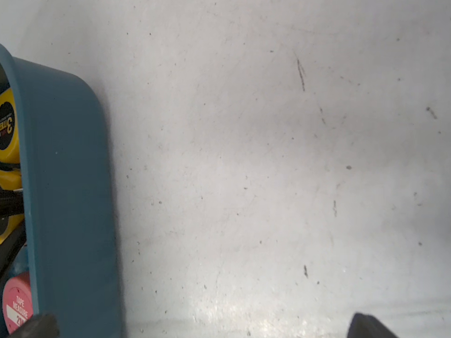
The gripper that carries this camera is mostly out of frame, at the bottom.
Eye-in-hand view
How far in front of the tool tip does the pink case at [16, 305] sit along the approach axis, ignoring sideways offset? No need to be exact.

0.11 m

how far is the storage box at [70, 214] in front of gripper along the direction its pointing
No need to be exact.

0.08 m

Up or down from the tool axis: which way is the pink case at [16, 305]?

down

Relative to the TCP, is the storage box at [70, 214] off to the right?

no

